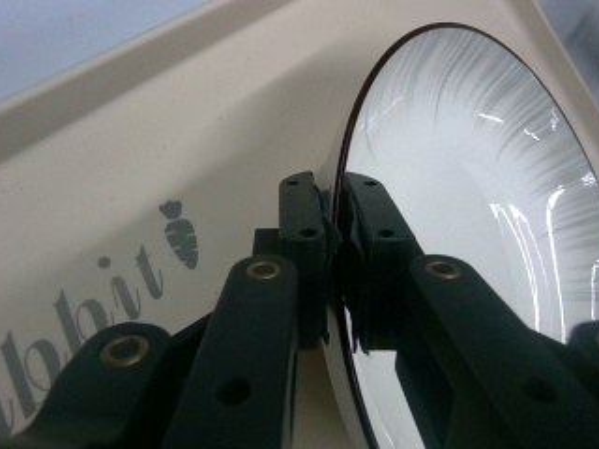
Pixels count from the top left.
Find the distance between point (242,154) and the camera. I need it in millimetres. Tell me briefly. Approximately 135mm.
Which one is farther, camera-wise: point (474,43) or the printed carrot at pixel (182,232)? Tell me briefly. point (474,43)
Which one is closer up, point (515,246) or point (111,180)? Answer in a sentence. I'd say point (111,180).
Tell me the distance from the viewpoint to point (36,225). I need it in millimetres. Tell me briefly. Roughly 101mm.
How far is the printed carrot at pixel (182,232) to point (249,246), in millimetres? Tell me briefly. Close to 22mm.
